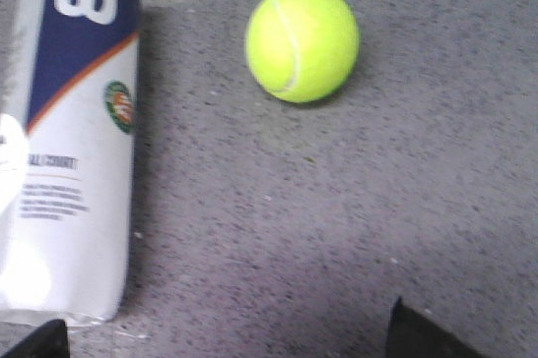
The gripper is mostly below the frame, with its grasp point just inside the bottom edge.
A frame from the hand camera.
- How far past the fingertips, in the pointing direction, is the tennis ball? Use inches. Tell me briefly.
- Approximately 7.5 inches.
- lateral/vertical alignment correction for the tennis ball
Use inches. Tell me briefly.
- 1.6 inches right and 2.8 inches up should do it.
